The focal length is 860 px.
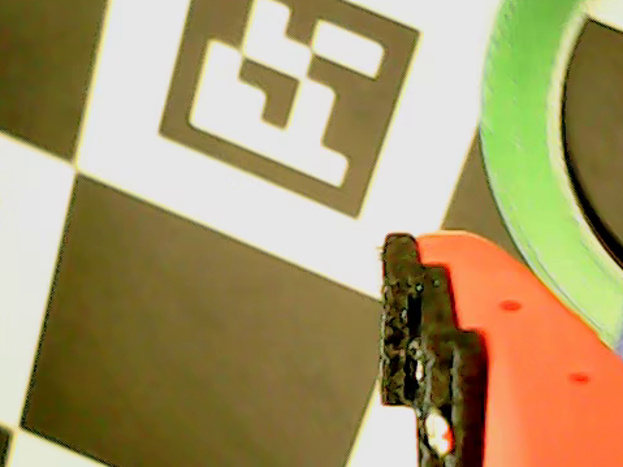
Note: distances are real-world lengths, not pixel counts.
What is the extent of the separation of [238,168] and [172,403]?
0.111 meters

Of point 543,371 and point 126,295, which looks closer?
point 543,371

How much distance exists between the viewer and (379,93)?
0.303 m

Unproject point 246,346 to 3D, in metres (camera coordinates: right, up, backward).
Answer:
(-0.026, -0.046, -0.346)

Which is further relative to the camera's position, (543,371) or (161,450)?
(161,450)

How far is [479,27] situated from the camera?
286 mm

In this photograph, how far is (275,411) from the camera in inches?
13.92

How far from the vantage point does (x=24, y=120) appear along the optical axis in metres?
0.356

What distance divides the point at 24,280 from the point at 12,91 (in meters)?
0.083

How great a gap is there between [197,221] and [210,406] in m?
0.082

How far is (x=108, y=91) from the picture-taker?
33.6 centimetres

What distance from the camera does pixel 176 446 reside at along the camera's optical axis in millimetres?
378

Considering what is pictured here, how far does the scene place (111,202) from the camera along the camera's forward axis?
347 mm

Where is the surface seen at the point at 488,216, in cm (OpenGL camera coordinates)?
(6.5, 0.6, -31.4)

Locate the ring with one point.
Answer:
[527, 148]

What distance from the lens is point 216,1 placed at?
0.311m

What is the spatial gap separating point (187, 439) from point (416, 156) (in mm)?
163
